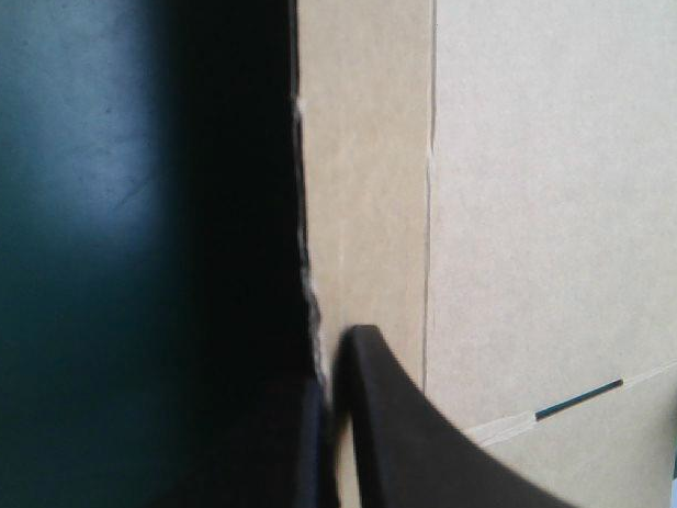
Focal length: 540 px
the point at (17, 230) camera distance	0.123 m
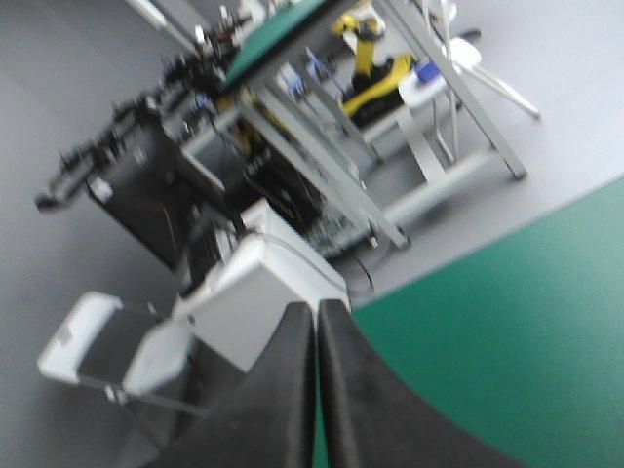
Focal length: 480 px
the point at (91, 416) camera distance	1.847 m
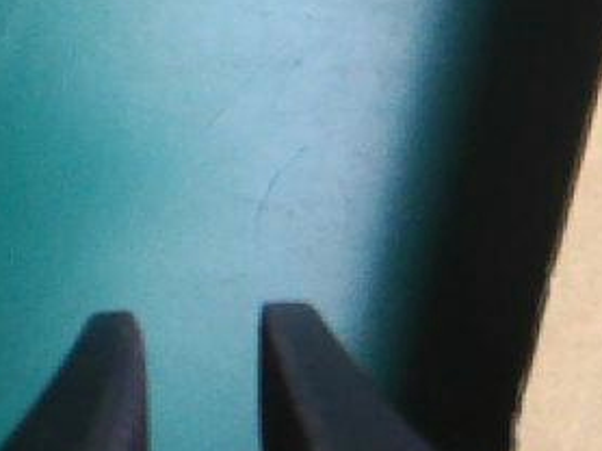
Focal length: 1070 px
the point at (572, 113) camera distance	0.275 m
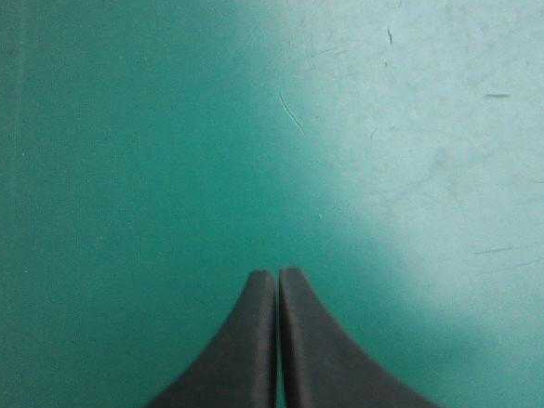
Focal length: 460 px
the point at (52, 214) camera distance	0.225 m
